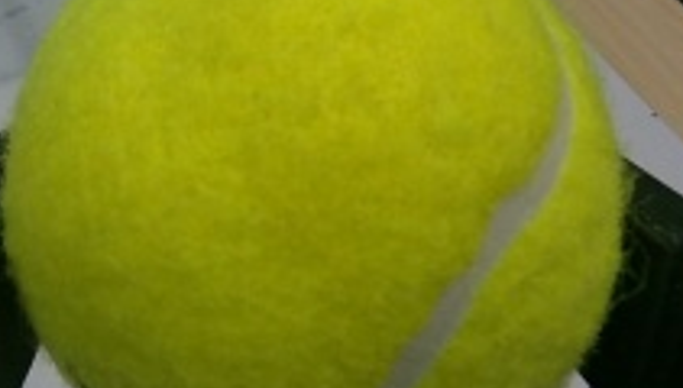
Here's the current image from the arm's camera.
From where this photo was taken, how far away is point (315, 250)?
0.053 meters

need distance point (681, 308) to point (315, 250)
0.043 meters

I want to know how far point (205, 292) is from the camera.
0.053 meters

